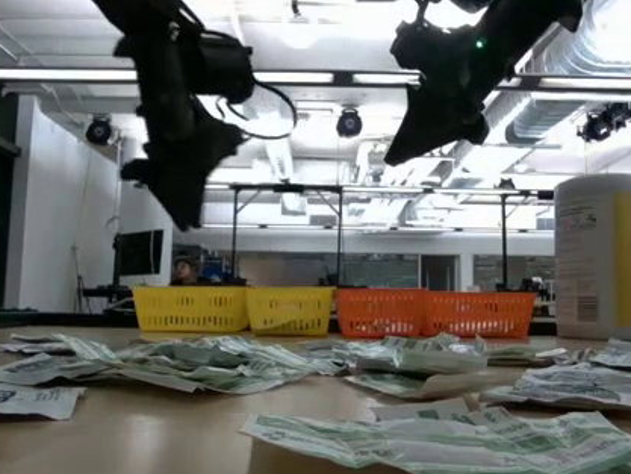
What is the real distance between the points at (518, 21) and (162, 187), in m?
0.40
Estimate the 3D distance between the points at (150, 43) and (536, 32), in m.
0.39
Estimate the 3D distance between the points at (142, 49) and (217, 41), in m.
0.10
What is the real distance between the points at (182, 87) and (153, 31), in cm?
7.6
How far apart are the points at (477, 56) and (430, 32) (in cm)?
5.1
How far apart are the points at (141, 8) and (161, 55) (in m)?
0.05
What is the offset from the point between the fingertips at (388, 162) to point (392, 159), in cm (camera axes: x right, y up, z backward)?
0.3, 0.1, 0.9
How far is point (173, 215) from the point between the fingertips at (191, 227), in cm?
2.5
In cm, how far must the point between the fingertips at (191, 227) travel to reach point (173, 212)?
2.7
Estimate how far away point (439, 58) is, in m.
0.40
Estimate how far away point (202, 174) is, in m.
0.55
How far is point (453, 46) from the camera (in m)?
0.47
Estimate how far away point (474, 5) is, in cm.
49.1
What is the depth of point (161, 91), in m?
0.53
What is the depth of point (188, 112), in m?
0.55
